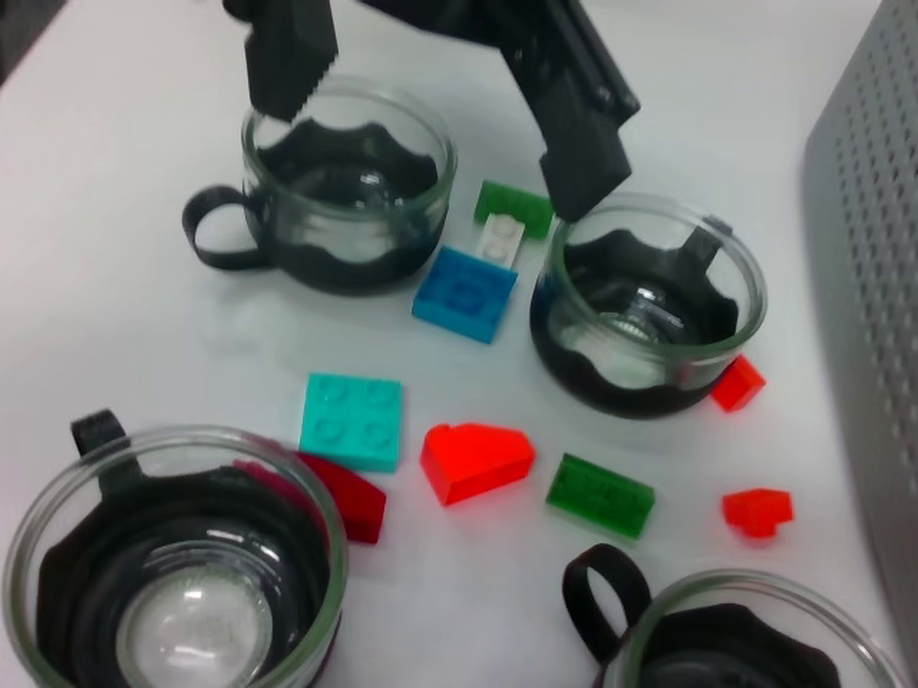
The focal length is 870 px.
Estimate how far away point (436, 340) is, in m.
0.319
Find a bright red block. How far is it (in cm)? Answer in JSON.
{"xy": [469, 459], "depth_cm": 27.3}
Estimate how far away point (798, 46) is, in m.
0.497
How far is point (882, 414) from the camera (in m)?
0.293
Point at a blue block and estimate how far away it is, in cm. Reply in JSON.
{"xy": [464, 294], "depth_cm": 32.1}
